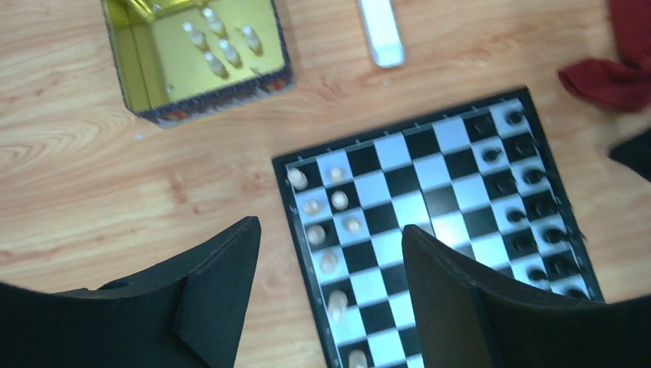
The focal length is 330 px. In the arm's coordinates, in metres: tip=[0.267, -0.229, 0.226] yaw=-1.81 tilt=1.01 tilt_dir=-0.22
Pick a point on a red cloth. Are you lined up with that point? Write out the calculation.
Red cloth: pixel (611, 83)
Where the gripper would land if it went straight down: (338, 232)
Error right in the image ≈ 0.283 m
Error up in the image ≈ 0.159 m
Image right, in the arm's axes = (cos(yaw), sin(yaw)) = (cos(-1.81), sin(-1.81)) = (-0.237, -0.972)
Image up, in the arm's axes = (-sin(yaw), cos(yaw)) = (0.972, -0.237)
Move = error right × image right + error up × image up = 0.283 × (-0.237, -0.972) + 0.159 × (0.972, -0.237) = (0.087, -0.313) m
Target = tip + move = (0.267, -0.229) + (0.087, -0.313) = (0.354, -0.542) m
Distance to move = √(0.087² + (-0.313)²) = 0.325 m
Lined up (within 0.02 m)? 0.325 ≥ 0.02, so no
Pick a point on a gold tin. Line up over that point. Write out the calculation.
Gold tin: pixel (182, 86)
Where the gripper would land if it went straight down: (338, 232)
Error right in the image ≈ -0.183 m
Error up in the image ≈ 0.163 m
Image right, in the arm's axes = (cos(yaw), sin(yaw)) = (cos(-1.81), sin(-1.81)) = (-0.237, -0.972)
Image up, in the arm's axes = (-sin(yaw), cos(yaw)) = (0.972, -0.237)
Move = error right × image right + error up × image up = -0.183 × (-0.237, -0.972) + 0.163 × (0.972, -0.237) = (0.202, 0.139) m
Target = tip + move = (0.267, -0.229) + (0.202, 0.139) = (0.469, -0.090) m
Distance to move = √(0.202² + 0.139²) = 0.245 m
Lined up already (within 0.02 m)? 0.245 ≥ 0.02, so no
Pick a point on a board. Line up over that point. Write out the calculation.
Board: pixel (451, 172)
Where the gripper would land if it went straight down: (338, 232)
Error right in the image ≈ 0.116 m
Error up in the image ≈ 0.063 m
Image right, in the arm's axes = (cos(yaw), sin(yaw)) = (cos(-1.81), sin(-1.81)) = (-0.237, -0.972)
Image up, in the arm's axes = (-sin(yaw), cos(yaw)) = (0.972, -0.237)
Move = error right × image right + error up × image up = 0.116 × (-0.237, -0.972) + 0.063 × (0.972, -0.237) = (0.034, -0.128) m
Target = tip + move = (0.267, -0.229) + (0.034, -0.128) = (0.301, -0.357) m
Distance to move = √(0.034² + (-0.128)²) = 0.132 m
Lined up already (within 0.02 m)? 0.132 ≥ 0.02, so no
